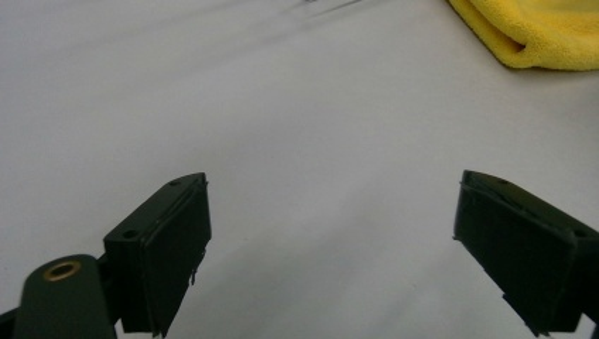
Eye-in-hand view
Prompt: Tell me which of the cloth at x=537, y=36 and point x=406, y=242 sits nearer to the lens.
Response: point x=406, y=242

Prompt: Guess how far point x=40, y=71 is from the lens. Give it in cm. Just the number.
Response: 18.9

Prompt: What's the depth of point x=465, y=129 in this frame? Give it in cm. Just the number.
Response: 18.1

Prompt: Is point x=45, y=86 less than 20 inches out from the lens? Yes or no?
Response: Yes.

